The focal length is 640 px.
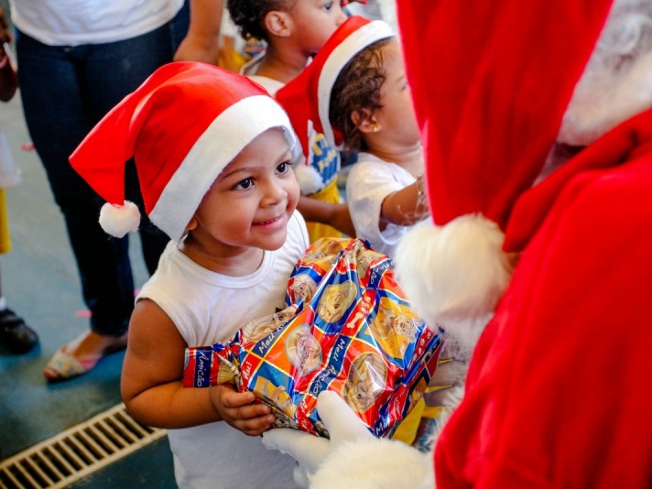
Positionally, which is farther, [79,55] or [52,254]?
[52,254]

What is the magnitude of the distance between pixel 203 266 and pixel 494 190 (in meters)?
0.65

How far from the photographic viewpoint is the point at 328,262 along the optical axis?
3.33 ft

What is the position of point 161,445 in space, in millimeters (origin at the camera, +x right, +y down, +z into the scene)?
(-413, 506, 1621)

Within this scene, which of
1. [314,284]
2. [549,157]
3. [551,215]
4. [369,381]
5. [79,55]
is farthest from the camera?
[79,55]

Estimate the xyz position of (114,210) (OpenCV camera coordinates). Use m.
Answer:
(-0.32, -0.05, 0.98)

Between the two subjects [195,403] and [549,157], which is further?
[195,403]

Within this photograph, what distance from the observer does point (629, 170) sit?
0.36m

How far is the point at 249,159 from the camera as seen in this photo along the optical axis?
960 mm

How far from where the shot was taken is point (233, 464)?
1069mm

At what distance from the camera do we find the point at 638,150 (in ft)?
1.25

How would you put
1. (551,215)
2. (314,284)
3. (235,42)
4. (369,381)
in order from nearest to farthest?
1. (551,215)
2. (369,381)
3. (314,284)
4. (235,42)

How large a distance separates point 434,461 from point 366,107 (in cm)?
92

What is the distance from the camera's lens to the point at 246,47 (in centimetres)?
214

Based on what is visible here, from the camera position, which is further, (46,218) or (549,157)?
(46,218)

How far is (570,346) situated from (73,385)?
172cm

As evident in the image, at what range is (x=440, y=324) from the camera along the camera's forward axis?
50cm

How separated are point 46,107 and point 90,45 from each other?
19cm

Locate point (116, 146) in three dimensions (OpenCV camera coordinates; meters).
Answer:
(-0.30, -0.14, 0.94)

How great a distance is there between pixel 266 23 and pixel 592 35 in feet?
3.94

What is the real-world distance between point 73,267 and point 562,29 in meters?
2.23

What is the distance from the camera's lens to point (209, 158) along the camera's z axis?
0.92 m

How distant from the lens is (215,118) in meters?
0.92
